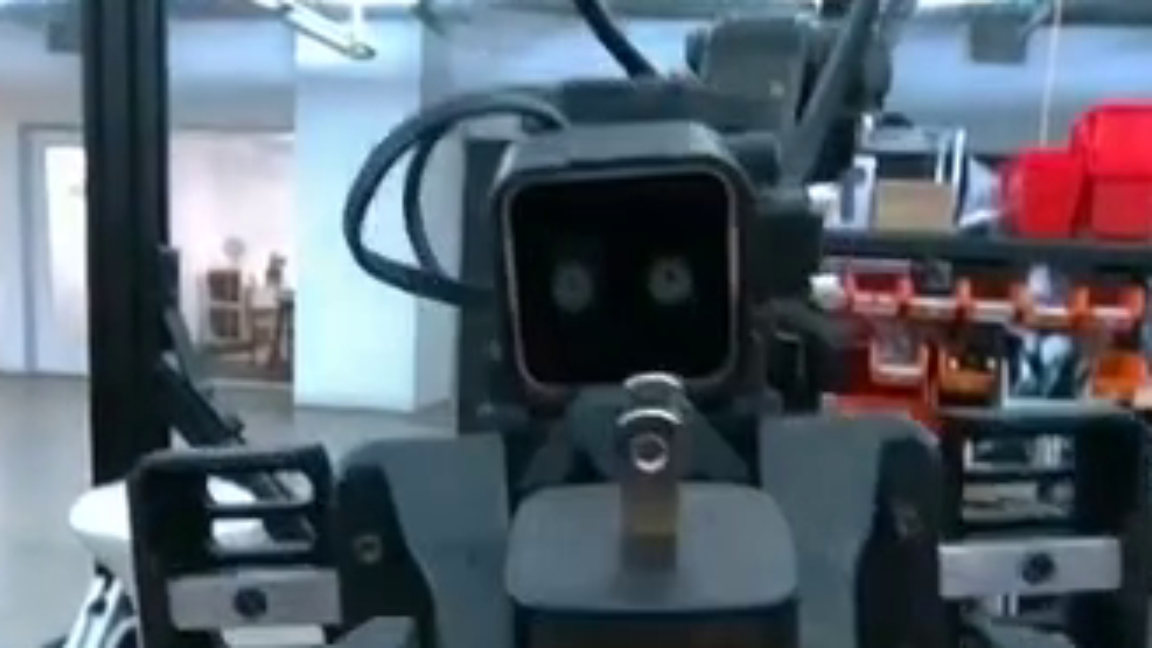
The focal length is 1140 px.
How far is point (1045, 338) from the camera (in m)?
2.089
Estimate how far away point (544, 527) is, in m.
0.139
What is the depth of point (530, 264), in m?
0.213
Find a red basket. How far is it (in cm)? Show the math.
Location: (1048, 166)
Opposite edges: (1045, 148), (1045, 236)
Span in pixels = 236 − 148 = 88 px
Real span ≈ 16.4 cm
Depth = focal length × real span ÷ span in pixels = 1140 × 16.4 ÷ 88 = 212.5 cm
